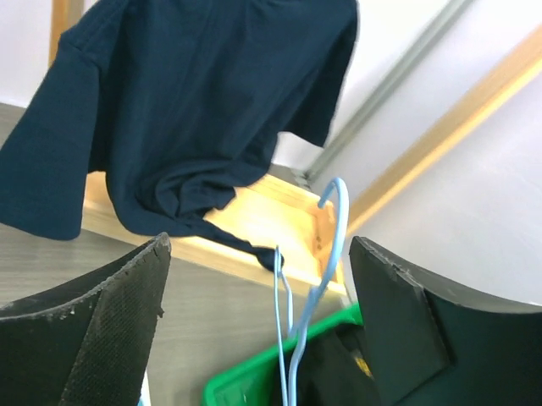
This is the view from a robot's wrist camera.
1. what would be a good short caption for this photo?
clothes and a hanger near a gripper
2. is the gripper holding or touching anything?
there's a light blue hanger-like thing with a hooked end between its fingers, but it's not clear if they're gripping it.
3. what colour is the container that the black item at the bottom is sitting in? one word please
green
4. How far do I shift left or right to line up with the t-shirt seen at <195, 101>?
Left by 9.1 cm.
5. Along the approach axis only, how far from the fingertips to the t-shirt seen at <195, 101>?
About 28.7 cm.
